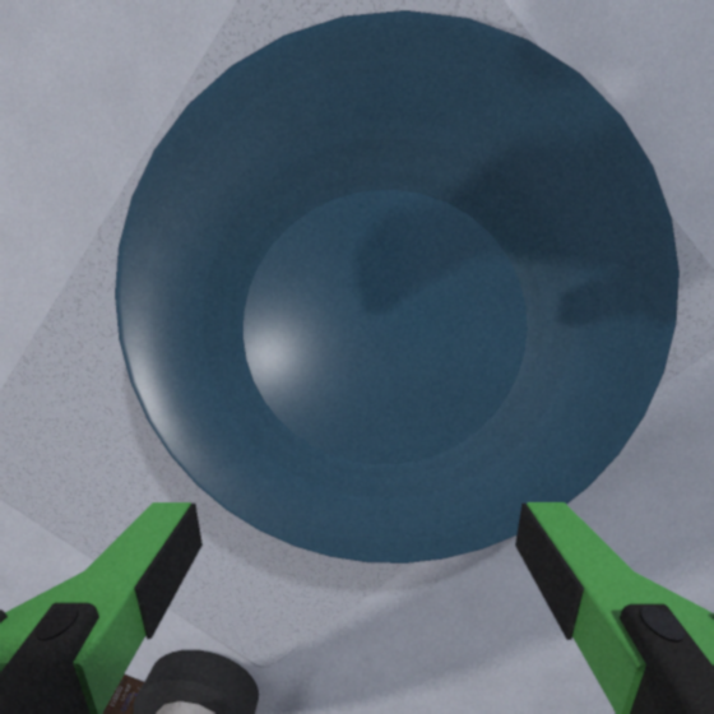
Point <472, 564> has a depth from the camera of 21.5 cm.
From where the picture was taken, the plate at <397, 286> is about 15.8 cm away.
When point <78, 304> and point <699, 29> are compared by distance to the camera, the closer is point <699, 29>.
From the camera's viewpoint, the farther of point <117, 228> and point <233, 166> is point <117, 228>.
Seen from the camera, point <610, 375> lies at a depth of 15.2 cm.
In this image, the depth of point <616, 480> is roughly 19.0 cm.
